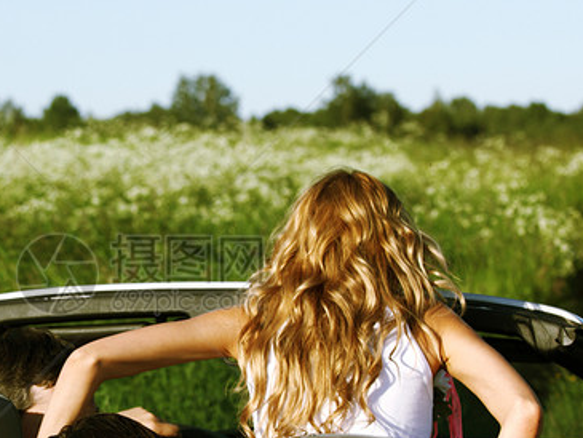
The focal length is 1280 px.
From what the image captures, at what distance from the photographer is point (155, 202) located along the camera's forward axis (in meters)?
11.3

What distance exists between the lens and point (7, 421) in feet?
10.3

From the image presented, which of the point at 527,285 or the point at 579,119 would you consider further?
the point at 579,119

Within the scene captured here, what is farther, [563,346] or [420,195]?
[420,195]

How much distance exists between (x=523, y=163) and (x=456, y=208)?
3.89m

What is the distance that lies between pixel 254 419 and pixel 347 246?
51 cm

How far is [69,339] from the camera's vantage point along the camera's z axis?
175 inches

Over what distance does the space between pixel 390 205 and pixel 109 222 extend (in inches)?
308

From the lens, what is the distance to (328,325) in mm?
3145

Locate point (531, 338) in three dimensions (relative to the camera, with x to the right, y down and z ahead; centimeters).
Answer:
(59, 30, 326)

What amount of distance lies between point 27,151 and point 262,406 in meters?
10.4

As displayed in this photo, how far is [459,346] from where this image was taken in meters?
3.13

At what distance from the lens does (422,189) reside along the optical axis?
1516 centimetres

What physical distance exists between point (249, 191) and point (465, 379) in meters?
9.18

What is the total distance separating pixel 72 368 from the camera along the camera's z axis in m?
3.07

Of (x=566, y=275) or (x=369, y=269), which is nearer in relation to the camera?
(x=369, y=269)

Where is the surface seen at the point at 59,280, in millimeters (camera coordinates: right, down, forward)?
(-1745, 462, 9561)

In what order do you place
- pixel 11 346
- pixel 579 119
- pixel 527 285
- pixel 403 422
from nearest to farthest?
pixel 403 422
pixel 11 346
pixel 527 285
pixel 579 119

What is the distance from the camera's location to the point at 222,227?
11.1 meters

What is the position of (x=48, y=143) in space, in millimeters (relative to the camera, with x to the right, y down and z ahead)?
(-2705, -854, 14176)

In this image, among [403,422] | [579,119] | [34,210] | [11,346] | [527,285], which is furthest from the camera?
[579,119]

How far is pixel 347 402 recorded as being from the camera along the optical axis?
3120 mm

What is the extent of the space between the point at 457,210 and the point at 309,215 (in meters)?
10.9
